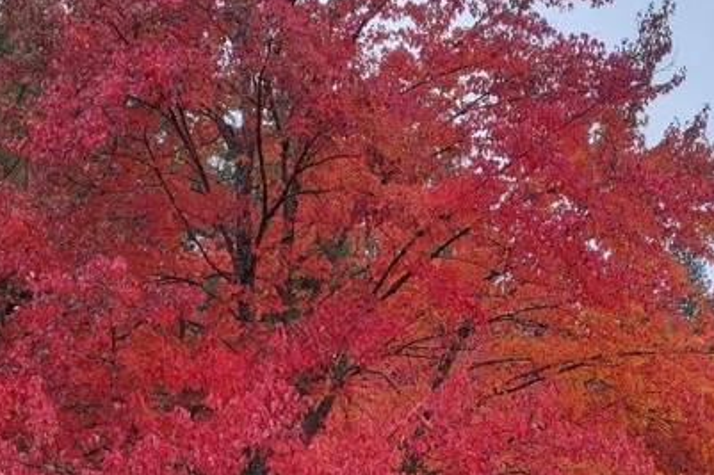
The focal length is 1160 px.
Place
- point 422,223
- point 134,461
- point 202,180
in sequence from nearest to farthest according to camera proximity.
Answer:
point 134,461 → point 422,223 → point 202,180

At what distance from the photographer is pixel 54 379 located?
26.8 feet

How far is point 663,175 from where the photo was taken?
831 cm

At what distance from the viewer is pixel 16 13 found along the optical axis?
430 inches

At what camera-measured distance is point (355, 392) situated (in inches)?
384

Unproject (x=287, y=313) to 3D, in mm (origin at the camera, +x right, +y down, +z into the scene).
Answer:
(-555, 628, 9526)

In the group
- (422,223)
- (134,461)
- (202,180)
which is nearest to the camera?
(134,461)

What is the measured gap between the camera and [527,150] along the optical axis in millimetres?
8173

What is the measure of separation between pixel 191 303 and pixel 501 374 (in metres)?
2.59

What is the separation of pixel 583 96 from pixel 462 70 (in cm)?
98

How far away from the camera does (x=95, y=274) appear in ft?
24.1

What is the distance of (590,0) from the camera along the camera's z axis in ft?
30.8

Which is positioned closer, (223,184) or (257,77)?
(257,77)

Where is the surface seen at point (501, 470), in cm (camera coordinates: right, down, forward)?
(98, 159, 778)

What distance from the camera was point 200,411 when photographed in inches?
346

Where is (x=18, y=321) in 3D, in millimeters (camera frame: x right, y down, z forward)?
(-2381, 601, 8487)

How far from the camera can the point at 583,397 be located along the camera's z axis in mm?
8913

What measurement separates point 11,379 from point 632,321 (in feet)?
14.6

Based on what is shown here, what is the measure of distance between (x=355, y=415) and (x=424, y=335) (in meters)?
0.91

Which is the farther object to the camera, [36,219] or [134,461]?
[36,219]

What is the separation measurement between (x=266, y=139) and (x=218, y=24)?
1683 mm

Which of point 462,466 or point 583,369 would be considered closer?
point 462,466

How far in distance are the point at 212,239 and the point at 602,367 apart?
3.61 m
